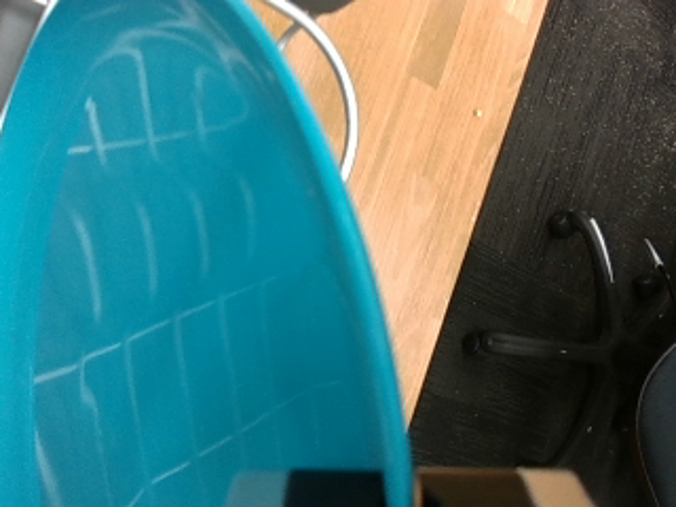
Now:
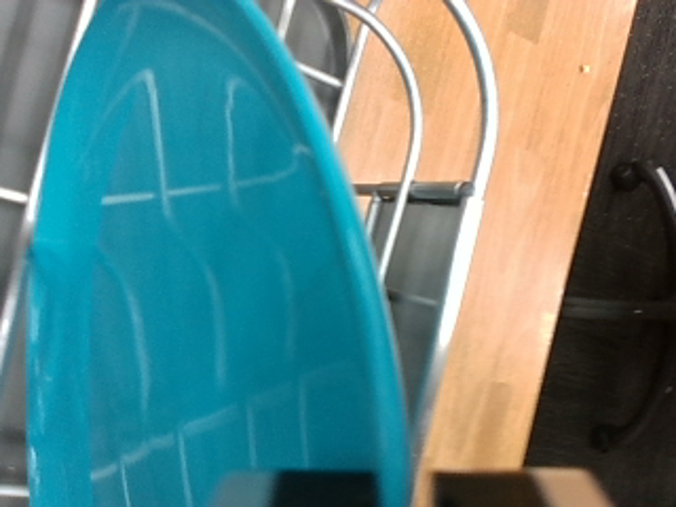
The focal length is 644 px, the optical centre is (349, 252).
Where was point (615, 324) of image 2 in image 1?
[544, 363]
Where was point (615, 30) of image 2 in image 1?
[507, 83]
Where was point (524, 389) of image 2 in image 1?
[409, 383]
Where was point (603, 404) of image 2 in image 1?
[528, 440]
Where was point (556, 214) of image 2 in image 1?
[446, 233]
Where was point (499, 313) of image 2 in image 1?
[390, 314]
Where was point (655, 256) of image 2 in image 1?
[586, 302]
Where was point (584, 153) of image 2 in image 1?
[473, 184]
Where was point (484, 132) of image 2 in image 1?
[347, 144]
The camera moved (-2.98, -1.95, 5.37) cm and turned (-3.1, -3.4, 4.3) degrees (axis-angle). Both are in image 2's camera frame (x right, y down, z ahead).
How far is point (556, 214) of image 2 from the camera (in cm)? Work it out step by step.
Match in image 1: (446, 233)
Lens distortion: small
Corrected for the turn = (446, 233) rotated by (3.1, 3.4, -4.3) degrees = (483, 189)
Disparity in x = 483 - 556 = -73 px
Pixels from centre = 483 - 349 = 134 px
Depth = (focal length · move right - pixels from centre · move ahead) / disparity = (644 · (-2.98) - 134 · 5.37) / (-73) = (-1919.12 - 719.58) / (-73) = -2638.7 / (-73) = 36.1 cm
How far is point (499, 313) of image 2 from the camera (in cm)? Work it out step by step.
Match in image 1: (390, 314)
Lens distortion: small
Corrected for the turn = (390, 314) rotated by (3.1, 3.4, -4.3) degrees = (432, 275)
Disparity in x = 432 - 499 = -67 px
Pixels from centre = 432 - 349 = 83 px
Depth = (focal length · move right - pixels from centre · move ahead) / disparity = (644 · (-2.98) - 83 · 5.37) / (-67) = (-1919.12 - 445.71) / (-67) = -2364.83 / (-67) = 35.3 cm
